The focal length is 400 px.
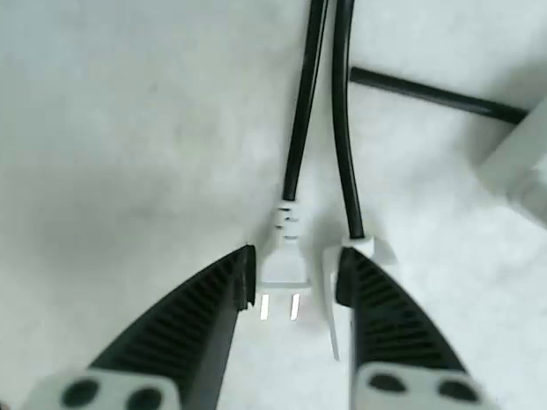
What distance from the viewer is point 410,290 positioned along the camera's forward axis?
18.3 centimetres

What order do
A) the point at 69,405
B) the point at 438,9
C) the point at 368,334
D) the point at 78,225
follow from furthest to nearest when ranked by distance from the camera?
1. the point at 78,225
2. the point at 438,9
3. the point at 368,334
4. the point at 69,405

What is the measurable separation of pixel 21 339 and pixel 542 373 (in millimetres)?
262

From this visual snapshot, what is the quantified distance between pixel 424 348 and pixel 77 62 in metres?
0.14

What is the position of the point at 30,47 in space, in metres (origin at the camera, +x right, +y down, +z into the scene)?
(-0.087, -0.057, 0.142)

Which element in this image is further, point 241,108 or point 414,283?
point 414,283

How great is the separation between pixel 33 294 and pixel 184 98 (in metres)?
0.12

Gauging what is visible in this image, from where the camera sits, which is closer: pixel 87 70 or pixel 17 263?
pixel 87 70

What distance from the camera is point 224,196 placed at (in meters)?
0.17

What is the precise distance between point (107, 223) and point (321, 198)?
0.304 feet

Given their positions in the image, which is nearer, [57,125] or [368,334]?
[368,334]

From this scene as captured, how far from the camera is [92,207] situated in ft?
0.56

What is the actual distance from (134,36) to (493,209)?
15.4cm

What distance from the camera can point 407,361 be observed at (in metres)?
0.09

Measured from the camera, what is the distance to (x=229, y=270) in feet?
0.40

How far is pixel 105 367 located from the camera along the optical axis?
0.266 ft

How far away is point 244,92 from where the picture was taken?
148 millimetres

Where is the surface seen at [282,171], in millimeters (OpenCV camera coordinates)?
(4, -14, 162)

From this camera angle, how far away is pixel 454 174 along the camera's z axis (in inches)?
6.35

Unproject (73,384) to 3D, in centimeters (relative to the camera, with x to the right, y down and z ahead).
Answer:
(-3.7, 3.4, 7.5)

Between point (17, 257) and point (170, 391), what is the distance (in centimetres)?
14.4

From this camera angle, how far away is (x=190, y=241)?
17.6 cm

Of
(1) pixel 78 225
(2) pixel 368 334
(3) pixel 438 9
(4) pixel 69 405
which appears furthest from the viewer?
(1) pixel 78 225
